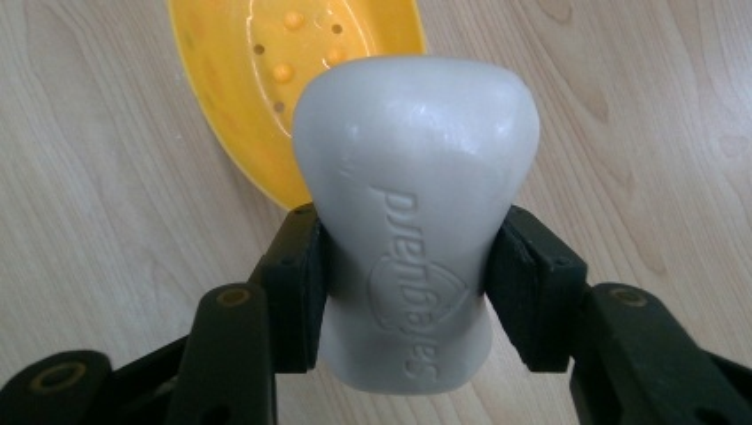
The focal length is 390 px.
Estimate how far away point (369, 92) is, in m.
0.074
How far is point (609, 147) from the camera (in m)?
0.187
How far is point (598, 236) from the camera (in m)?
0.189
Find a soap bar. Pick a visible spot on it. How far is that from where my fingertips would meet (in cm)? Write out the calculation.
Where the fingertips would meet: at (405, 234), depth: about 11.2 cm
Soap bar: at (415, 124), depth: about 7.2 cm
Forward = object depth - fingertip depth = 7.2 - 11.2 = -4.0 cm
Right of the fingertips: about -0.1 cm
Down from the fingertips: about -2.3 cm
Straight-line distance = sqrt(forward^2 + right^2 + down^2) = sqrt((-4.0)^2 + (-0.1)^2 + (-2.3)^2) = 4.6 cm
